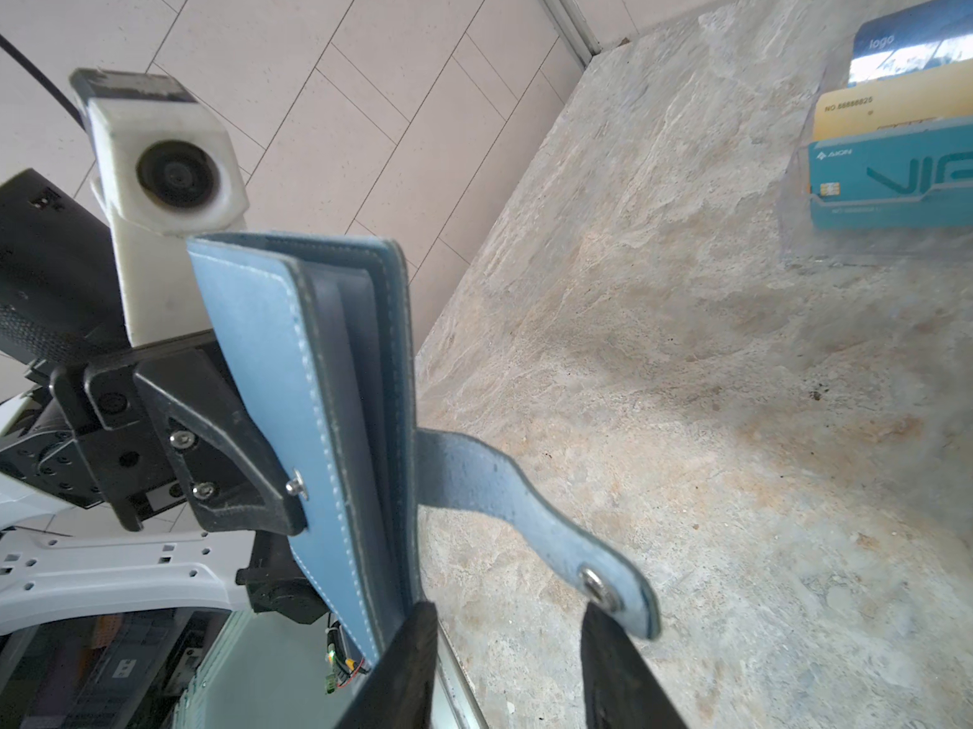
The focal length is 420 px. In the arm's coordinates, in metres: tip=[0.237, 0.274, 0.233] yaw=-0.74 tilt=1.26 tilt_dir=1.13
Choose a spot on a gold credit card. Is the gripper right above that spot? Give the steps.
Gold credit card: pixel (959, 89)
Going straight down, the gripper lands at: (775, 689)
Error right in the image ≈ 0.202 m
Error up in the image ≈ 0.240 m
Image right, in the arm's axes = (cos(yaw), sin(yaw)) = (cos(-0.74), sin(-0.74)) = (0.738, -0.674)
Image up, in the arm's axes = (-sin(yaw), cos(yaw)) = (0.674, 0.738)
Move = error right · image right + error up · image up = 0.202 · (0.738, -0.674) + 0.240 · (0.674, 0.738) = (0.311, 0.041) m
Goal = tip + move = (0.237, 0.274) + (0.311, 0.041) = (0.548, 0.315) m
Distance to move = √(0.311² + 0.041²) = 0.314 m
Lined up (within 0.02 m)? 0.314 ≥ 0.02, so no
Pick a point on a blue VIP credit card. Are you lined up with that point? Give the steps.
Blue VIP credit card: pixel (909, 177)
Going straight down, the gripper lands at: (775, 689)
Error right in the image ≈ 0.170 m
Error up in the image ≈ 0.222 m
Image right, in the arm's axes = (cos(yaw), sin(yaw)) = (cos(-0.74), sin(-0.74)) = (0.738, -0.674)
Image up, in the arm's axes = (-sin(yaw), cos(yaw)) = (0.674, 0.738)
Move = error right · image right + error up · image up = 0.170 · (0.738, -0.674) + 0.222 · (0.674, 0.738) = (0.275, 0.049) m
Goal = tip + move = (0.237, 0.274) + (0.275, 0.049) = (0.512, 0.323) m
Distance to move = √(0.275² + 0.049²) = 0.279 m
Lined up (within 0.02 m)? 0.279 ≥ 0.02, so no
